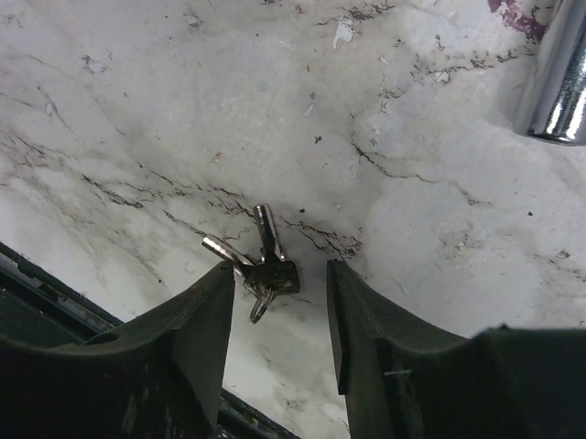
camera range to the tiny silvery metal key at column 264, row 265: 15.5 centimeters
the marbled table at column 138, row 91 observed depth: 13.8 centimeters
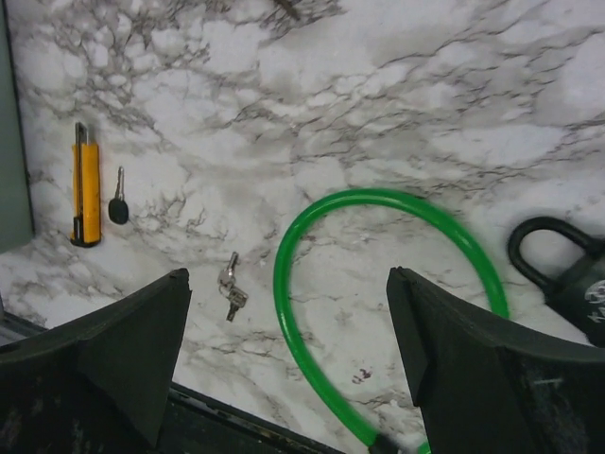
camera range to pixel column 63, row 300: 50.0 centimeters
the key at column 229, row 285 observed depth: 36.0 centimeters
